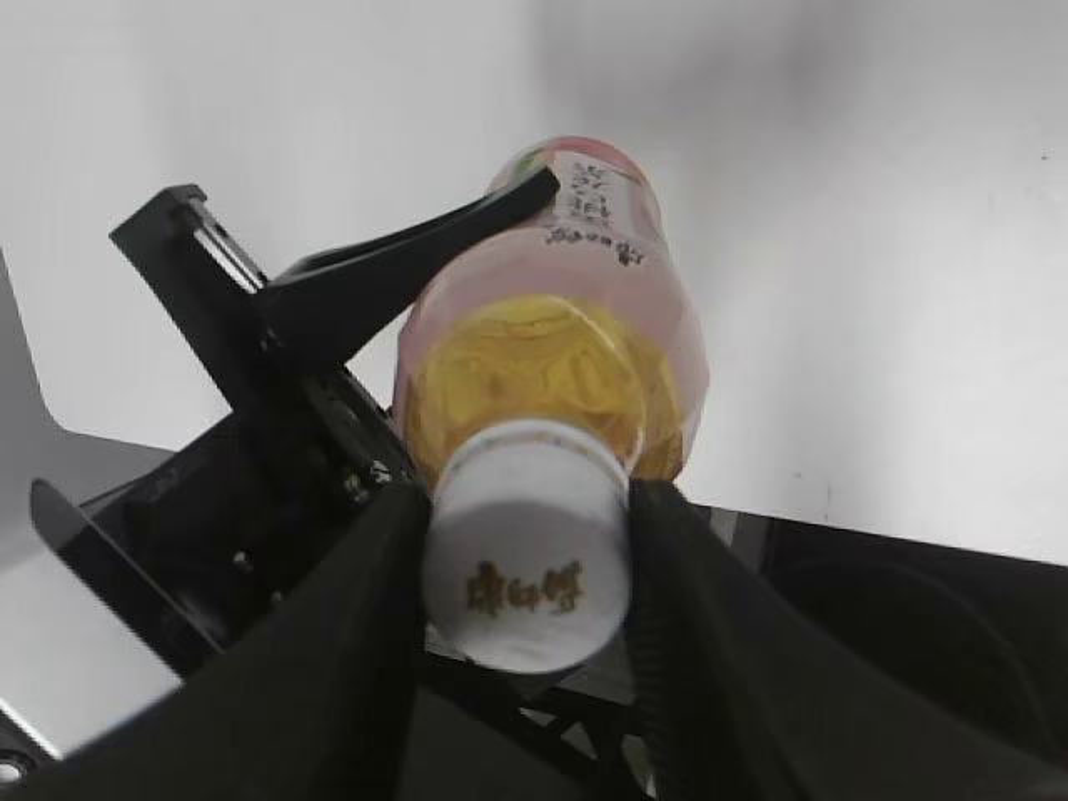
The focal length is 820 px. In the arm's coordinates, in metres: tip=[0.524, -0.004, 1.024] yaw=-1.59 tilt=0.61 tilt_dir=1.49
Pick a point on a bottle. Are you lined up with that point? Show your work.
Bottle: pixel (559, 361)
Going straight down, the gripper lands at: (530, 542)
Offset right in the picture ≈ -0.006 m (as if seen from straight overhead; perspective puts the point's pixel right of the landing spot)
Offset up in the picture ≈ 0.021 m
Picture right, in the arm's axes = (cos(yaw), sin(yaw)) = (cos(-1.59), sin(-1.59)) = (-0.019, -1.000)
Picture up, in the arm's axes = (-sin(yaw), cos(yaw)) = (1.000, -0.019)
Move = offset right × picture right + offset up × picture up = -0.006 × (-0.019, -1.000) + 0.021 × (1.000, -0.019) = (0.021, 0.006) m
Goal = tip + move = (0.524, -0.004) + (0.021, 0.006) = (0.545, 0.002) m
Length of the move = √(0.021² + 0.006²) = 0.022 m
Lined up (within 0.02 m)? 0.022 ≥ 0.02, so no
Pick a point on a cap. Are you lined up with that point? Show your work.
Cap: pixel (528, 559)
Going straight down, the gripper lands at: (530, 542)
Offset right in the picture ≈ 0.008 m
Offset up in the picture ≈ 0.008 m (as if seen from straight overhead; perspective puts the point's pixel below the landing spot)
Picture right, in the arm's axes = (cos(yaw), sin(yaw)) = (cos(-1.59), sin(-1.59)) = (-0.019, -1.000)
Picture up, in the arm's axes = (-sin(yaw), cos(yaw)) = (1.000, -0.019)
Move = offset right × picture right + offset up × picture up = 0.008 × (-0.019, -1.000) + 0.008 × (1.000, -0.019) = (0.008, -0.008) m
Goal = tip + move = (0.524, -0.004) + (0.008, -0.008) = (0.532, -0.012) m
Length of the move = √(0.008² + (-0.008)²) = 0.011 m
Lined up (within 0.02 m)? 0.011 < 0.02, so yes
